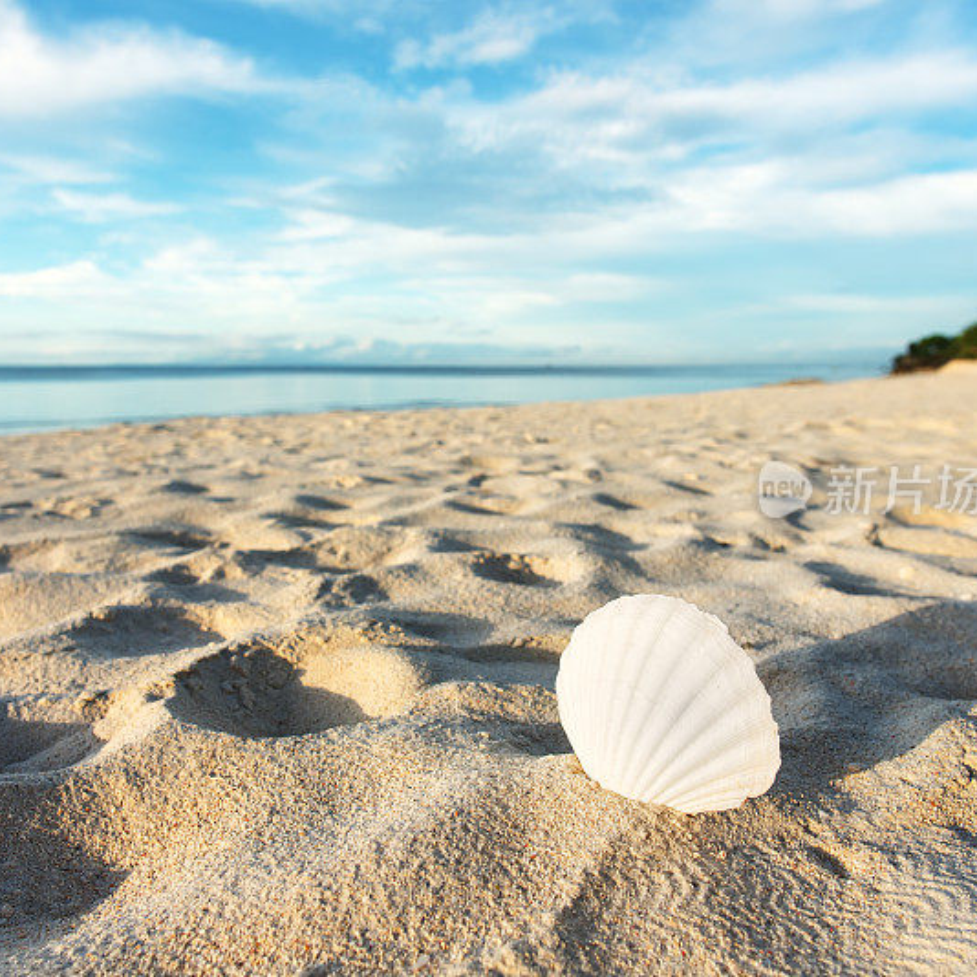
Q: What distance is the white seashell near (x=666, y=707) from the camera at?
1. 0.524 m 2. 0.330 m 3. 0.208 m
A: 2.
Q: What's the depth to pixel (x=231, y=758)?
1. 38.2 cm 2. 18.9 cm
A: 1.
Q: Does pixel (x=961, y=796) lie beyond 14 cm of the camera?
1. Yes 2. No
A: 1.
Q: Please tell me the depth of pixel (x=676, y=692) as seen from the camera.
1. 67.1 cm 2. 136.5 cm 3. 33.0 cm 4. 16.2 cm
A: 3.
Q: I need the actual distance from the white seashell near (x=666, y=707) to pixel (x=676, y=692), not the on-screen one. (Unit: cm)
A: 0.6 cm
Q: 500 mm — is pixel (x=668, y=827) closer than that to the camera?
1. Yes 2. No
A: 1.
